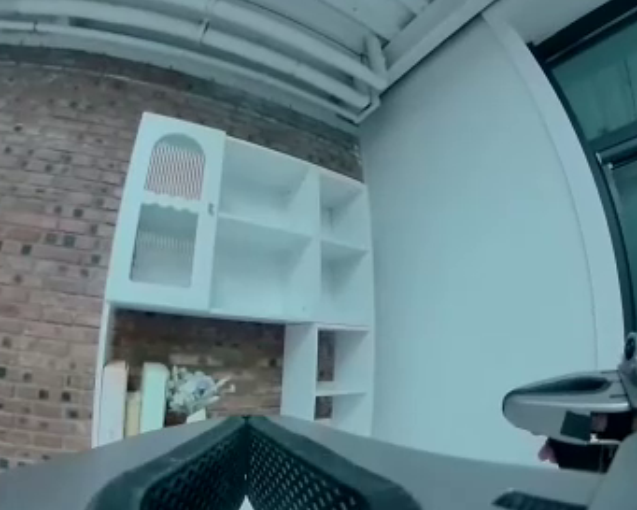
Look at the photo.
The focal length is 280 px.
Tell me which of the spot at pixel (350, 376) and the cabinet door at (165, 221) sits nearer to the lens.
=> The cabinet door at (165, 221)
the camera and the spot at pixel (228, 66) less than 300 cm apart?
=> Yep
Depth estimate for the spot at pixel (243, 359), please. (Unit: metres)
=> 1.100 m
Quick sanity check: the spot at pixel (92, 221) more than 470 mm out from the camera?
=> Yep
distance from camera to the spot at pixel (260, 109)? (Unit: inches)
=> 59.3 in
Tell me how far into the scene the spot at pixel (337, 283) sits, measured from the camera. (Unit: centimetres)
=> 132.5 cm
